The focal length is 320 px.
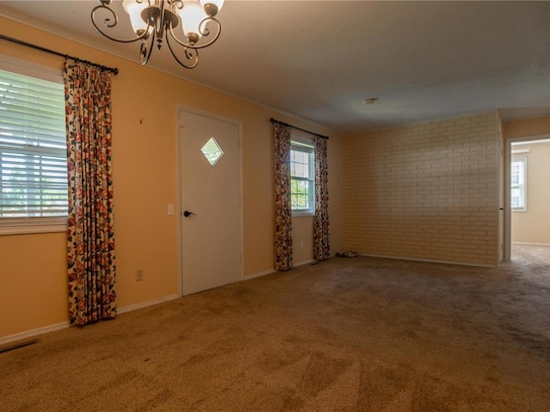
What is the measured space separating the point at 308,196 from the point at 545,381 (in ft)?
13.8

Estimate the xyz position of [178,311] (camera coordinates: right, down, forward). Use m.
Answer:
(-0.97, 1.06, 3.16)

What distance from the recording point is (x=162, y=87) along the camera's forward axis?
11.4 feet

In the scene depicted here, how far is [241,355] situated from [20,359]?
154cm

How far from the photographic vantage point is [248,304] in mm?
3416

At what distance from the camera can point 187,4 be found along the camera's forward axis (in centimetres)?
181

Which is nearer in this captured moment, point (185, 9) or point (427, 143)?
point (185, 9)

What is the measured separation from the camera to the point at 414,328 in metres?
2.80

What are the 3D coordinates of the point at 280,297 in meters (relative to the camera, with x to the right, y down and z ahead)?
(0.05, 1.05, 3.68)

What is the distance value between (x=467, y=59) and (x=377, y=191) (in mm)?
3389

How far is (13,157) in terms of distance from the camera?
2.43 m

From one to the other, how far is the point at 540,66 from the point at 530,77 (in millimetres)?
346

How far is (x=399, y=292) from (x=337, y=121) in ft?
10.7

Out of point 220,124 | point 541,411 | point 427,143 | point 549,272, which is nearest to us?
point 541,411

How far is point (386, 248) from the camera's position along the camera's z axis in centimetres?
650

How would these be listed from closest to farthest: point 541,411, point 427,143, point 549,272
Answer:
point 541,411, point 549,272, point 427,143

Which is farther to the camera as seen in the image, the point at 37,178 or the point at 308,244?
the point at 308,244

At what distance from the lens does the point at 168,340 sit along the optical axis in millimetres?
2483

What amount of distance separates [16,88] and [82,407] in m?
2.41

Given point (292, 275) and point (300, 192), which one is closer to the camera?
point (292, 275)

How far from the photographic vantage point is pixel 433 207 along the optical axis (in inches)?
235

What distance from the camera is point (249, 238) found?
462cm

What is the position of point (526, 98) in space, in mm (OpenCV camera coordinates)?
(3543, -1520, 4766)
